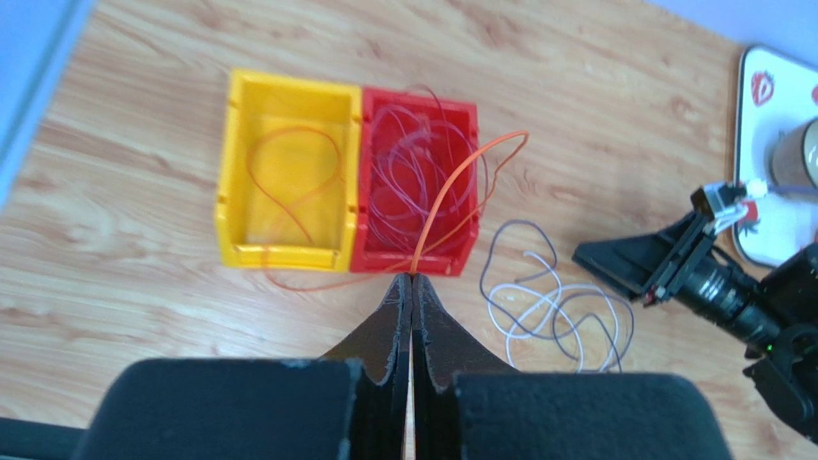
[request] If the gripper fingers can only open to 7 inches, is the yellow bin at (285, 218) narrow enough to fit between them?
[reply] Yep.
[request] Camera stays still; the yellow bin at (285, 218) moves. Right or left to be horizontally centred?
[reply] Right.
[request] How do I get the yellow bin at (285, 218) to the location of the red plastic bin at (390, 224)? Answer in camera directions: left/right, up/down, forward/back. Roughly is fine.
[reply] Right: 4 inches, down: 0 inches and forward: 1 inch.
